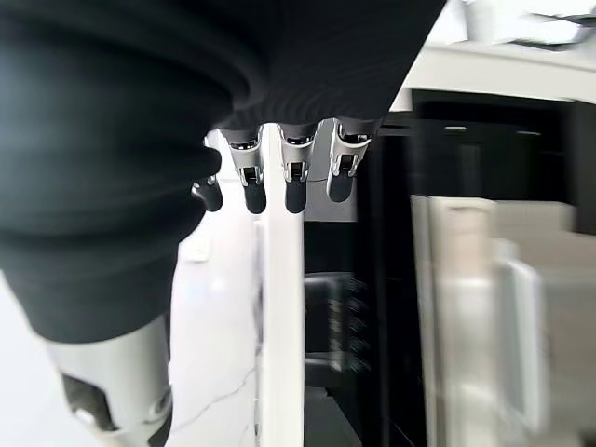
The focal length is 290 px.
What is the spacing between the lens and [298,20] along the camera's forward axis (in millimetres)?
60

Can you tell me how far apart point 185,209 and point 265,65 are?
38mm

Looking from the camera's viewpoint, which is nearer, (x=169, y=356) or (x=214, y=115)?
(x=214, y=115)

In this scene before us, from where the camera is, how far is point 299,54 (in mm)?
67

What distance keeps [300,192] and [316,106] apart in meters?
0.092

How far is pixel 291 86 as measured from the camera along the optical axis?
76 mm

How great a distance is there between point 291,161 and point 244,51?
9.9 centimetres

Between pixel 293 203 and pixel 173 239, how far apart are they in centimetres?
11.8

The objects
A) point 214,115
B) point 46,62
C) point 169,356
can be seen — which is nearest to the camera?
point 46,62

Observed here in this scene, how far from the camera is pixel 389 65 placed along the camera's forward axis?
77mm

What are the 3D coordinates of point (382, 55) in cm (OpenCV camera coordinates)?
(2.5, -4.6, 7.3)

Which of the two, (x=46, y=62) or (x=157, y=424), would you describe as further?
(x=157, y=424)

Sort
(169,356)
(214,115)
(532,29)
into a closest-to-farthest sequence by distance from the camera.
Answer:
(214,115)
(169,356)
(532,29)

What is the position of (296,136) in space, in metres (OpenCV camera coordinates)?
(0.006, -0.047, 0.136)

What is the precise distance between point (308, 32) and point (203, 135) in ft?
0.103

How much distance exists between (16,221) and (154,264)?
0.084ft

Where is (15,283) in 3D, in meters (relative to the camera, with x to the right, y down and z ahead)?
(-0.055, 0.009, 0.061)

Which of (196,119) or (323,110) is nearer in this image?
(196,119)

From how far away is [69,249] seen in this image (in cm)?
5.8

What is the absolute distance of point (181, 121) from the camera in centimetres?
5.9

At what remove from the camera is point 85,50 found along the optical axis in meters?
0.044

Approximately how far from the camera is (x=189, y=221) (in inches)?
2.86

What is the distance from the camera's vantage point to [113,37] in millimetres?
45
